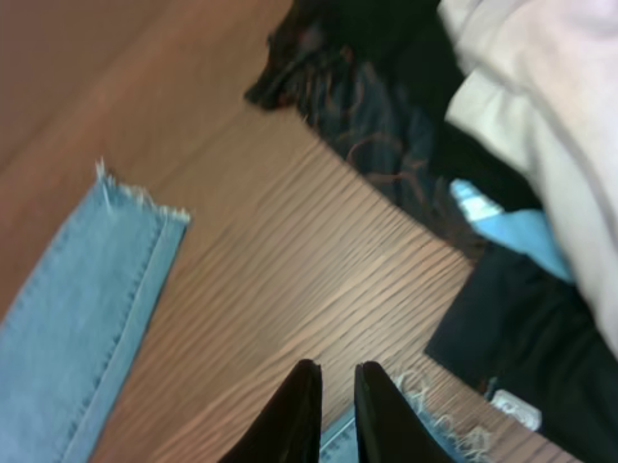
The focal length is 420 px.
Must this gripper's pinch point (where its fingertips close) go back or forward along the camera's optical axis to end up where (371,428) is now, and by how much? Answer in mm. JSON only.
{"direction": "back", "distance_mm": 29}

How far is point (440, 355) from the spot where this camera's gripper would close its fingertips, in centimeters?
26.8

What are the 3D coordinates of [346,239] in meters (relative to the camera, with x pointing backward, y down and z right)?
(-0.374, 0.008, 0.035)

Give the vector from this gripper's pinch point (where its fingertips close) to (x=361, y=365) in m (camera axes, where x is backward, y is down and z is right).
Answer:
(0.006, -0.006, 0.005)

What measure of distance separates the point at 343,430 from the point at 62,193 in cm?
38.4

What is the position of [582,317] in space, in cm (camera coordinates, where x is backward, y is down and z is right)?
(-30.2, 6.5, 20.8)

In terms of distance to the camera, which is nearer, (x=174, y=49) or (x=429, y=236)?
(x=429, y=236)

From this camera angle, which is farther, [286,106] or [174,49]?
[174,49]

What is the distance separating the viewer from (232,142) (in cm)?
42.2

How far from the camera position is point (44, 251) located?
46.8 cm

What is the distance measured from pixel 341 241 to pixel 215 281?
0.419 feet

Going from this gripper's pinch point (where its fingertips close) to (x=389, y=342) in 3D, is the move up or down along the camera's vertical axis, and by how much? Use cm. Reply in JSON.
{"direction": "down", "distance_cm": 6.0}

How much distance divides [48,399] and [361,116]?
42.0 cm

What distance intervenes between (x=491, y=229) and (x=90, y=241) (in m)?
0.396

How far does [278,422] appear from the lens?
0.212ft

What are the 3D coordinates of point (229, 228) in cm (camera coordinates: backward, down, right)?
(-40.9, -0.3, -7.5)

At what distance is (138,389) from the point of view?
41.1 centimetres

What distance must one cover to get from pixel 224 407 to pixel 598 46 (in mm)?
410

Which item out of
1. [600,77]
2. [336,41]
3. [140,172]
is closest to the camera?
[600,77]

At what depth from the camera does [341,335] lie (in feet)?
1.191

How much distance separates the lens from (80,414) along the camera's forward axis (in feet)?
1.394

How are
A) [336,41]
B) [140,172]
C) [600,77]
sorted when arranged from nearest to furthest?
[600,77], [336,41], [140,172]

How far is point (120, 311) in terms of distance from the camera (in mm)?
429

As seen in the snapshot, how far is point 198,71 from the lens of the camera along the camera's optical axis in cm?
44.6

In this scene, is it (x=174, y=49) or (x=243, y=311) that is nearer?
(x=243, y=311)

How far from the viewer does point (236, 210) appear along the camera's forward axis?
1.344 ft

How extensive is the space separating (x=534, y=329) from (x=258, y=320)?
0.234 m
